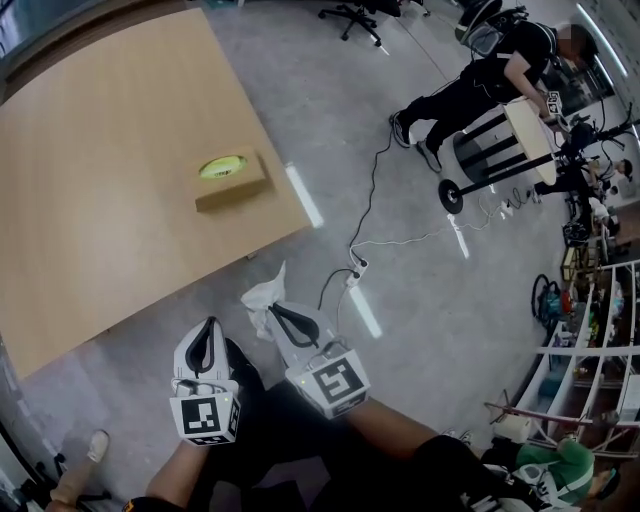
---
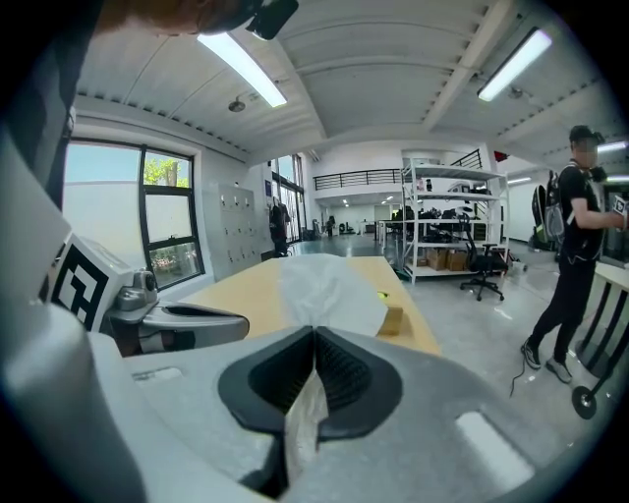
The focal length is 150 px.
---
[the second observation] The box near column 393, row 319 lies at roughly 0.31 metres from the camera.
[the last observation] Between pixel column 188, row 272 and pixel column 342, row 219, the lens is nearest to pixel column 188, row 272.
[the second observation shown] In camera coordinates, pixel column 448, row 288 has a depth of 1.73 metres.
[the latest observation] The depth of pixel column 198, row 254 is 2.18 metres.
